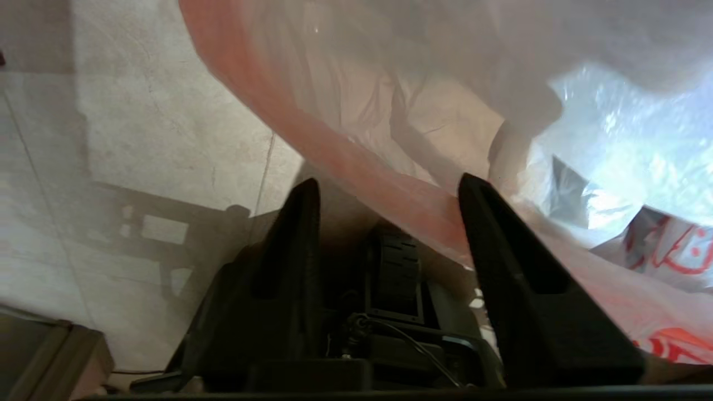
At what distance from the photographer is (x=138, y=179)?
1.686 feet

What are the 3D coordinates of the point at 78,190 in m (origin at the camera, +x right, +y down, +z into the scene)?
(-0.404, -0.025, 0.532)

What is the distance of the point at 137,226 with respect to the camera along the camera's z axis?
0.58 metres

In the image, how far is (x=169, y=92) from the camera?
419 mm

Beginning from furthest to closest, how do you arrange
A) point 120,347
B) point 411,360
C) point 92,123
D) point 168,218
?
1. point 120,347
2. point 168,218
3. point 92,123
4. point 411,360

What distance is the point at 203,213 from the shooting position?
0.56 metres

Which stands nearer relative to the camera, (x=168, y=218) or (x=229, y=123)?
(x=229, y=123)

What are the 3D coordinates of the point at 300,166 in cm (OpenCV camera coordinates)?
(-7.0, -5.4, 48.9)

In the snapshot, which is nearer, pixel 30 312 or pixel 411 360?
pixel 411 360

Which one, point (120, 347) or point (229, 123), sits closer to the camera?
point (229, 123)

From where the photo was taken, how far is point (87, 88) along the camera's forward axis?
420 mm

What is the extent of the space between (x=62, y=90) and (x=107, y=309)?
0.54 m

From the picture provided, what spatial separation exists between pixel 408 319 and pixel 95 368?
88.4cm

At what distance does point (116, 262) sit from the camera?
0.66 m

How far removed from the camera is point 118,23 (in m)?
0.37

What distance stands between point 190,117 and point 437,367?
0.41 meters

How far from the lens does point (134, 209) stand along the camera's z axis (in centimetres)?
55.8

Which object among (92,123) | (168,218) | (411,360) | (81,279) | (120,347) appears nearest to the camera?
(411,360)

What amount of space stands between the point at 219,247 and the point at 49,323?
0.55 m

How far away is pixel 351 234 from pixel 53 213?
47.1cm

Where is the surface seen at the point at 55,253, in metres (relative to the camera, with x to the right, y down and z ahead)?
(-0.530, 0.083, 0.643)

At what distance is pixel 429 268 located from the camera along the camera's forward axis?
0.63 m

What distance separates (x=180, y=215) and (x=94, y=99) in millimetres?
199
